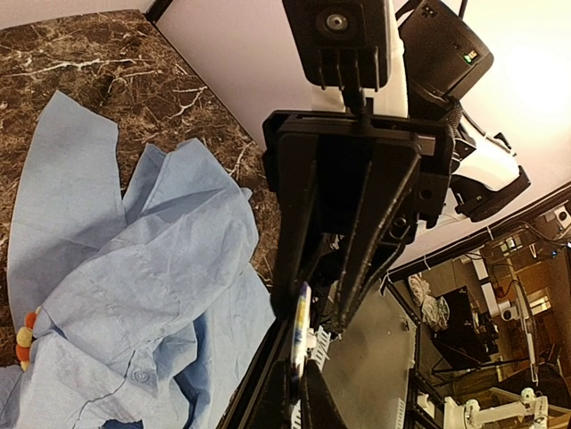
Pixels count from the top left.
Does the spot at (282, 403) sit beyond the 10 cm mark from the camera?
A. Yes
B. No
B

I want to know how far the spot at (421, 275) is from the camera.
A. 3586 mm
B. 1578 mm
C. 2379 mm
A

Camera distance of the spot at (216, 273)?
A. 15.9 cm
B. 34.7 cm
B

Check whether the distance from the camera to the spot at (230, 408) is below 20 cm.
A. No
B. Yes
A

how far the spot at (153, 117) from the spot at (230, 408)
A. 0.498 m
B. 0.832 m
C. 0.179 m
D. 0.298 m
A

